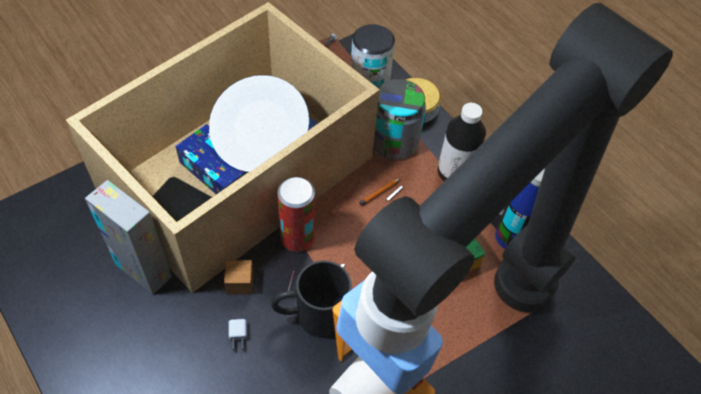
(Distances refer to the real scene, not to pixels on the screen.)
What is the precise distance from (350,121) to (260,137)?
166 millimetres

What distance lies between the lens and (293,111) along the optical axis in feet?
3.86

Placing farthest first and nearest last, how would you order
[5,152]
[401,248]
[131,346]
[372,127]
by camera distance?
[5,152] > [372,127] > [131,346] > [401,248]

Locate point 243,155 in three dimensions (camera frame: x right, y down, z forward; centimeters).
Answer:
(-17.2, -6.7, 117.1)

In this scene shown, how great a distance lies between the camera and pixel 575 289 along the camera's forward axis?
1119 millimetres

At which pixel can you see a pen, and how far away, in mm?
[379,192], 1195 mm

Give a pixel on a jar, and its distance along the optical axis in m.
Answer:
(399, 119), 1.153 m

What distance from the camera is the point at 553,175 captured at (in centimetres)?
79.8

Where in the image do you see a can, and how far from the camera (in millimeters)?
[373,53], 1234 millimeters

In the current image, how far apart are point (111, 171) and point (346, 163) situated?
370 millimetres

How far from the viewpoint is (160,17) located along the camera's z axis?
233.8cm

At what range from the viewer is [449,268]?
57.6cm

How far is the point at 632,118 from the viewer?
7.164 feet

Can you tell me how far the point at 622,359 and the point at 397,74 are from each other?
63.4 cm

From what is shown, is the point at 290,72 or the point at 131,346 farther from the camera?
the point at 290,72

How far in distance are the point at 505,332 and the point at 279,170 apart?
0.41 m

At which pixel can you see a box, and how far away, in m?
(129, 236), 0.943 m

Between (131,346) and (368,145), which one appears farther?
(368,145)

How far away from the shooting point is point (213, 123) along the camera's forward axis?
3.866 ft

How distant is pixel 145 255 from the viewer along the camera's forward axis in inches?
39.41

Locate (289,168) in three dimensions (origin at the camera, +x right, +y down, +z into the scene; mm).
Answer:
(-88, -42, 1058)
